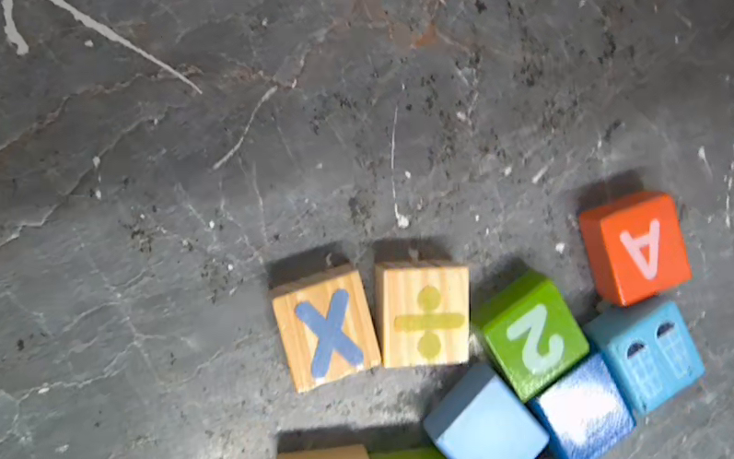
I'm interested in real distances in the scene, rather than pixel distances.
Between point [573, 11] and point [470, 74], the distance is 2 inches.
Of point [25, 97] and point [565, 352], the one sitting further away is point [565, 352].
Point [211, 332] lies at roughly 8 inches from the camera.
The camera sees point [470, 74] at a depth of 9 inches.
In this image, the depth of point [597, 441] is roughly 9 inches.
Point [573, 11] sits 9 inches from the camera.
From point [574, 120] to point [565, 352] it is 3 inches.
